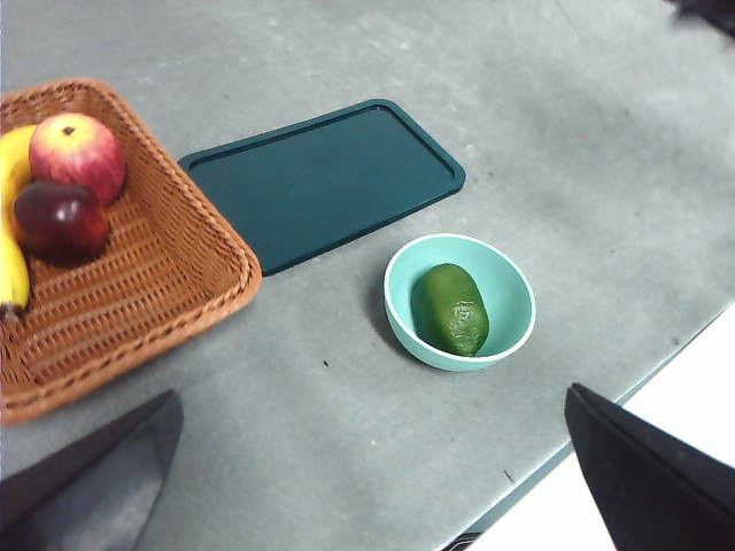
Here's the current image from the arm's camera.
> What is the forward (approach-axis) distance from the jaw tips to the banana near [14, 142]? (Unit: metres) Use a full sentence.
Moving straight along its axis, the tool tip reaches the level of the banana near [14, 142] after 0.335 m.
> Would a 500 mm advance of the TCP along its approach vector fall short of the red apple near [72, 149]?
No
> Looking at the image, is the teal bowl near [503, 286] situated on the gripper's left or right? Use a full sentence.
To reach the teal bowl near [503, 286], the hand has to go right.
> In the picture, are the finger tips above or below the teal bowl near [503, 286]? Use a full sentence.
In the picture, the finger tips are below the teal bowl near [503, 286].
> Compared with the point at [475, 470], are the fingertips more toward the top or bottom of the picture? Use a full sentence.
The fingertips are nearer the top of the picture than the point at [475, 470].
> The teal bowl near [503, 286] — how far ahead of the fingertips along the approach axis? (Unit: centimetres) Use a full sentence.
The approach-axis offset between the TCP and the teal bowl near [503, 286] is 30.7 cm.
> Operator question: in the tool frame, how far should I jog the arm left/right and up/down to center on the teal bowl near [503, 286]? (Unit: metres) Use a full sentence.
Aligning the claw with the teal bowl near [503, 286] in the tool frame takes 0.107 m right and 0.093 m down.
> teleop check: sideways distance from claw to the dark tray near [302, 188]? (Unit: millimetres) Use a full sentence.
The side-to-side move that centers the gripper on the dark tray near [302, 188] is 75 mm left.
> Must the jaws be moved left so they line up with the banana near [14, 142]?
Yes
